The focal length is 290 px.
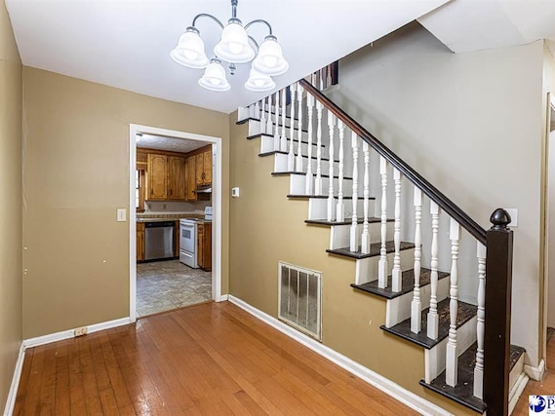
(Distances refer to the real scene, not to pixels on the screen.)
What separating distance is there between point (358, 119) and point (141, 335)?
2.98 metres

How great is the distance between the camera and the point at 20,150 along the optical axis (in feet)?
7.57

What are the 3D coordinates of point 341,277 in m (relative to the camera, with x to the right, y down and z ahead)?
(0.49, 0.52, 2.20)

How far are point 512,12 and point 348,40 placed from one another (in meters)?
0.91

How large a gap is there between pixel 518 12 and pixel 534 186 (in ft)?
3.50

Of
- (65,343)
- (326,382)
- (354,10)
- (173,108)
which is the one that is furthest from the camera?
(173,108)

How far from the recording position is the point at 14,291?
2031 mm

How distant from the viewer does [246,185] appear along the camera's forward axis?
10.9 feet

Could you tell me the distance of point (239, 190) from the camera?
342 cm

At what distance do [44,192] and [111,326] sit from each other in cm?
137

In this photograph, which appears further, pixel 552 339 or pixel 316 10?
pixel 552 339

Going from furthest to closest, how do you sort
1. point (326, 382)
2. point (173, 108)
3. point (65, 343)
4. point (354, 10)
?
1. point (173, 108)
2. point (65, 343)
3. point (326, 382)
4. point (354, 10)

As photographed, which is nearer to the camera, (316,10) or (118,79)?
(316,10)

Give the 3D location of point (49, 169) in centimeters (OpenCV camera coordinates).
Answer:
(-194, -33, 248)

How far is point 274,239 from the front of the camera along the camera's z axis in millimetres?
2887

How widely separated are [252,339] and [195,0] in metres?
2.52

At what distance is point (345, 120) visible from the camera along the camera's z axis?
7.42 feet

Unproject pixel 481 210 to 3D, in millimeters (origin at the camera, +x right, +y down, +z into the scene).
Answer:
(1516, 22, 2161)

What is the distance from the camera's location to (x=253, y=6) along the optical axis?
65.5 inches

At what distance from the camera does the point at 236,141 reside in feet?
11.4

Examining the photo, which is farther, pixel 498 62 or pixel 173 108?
pixel 173 108

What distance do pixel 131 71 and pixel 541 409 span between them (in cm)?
368

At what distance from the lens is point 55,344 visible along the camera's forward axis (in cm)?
247
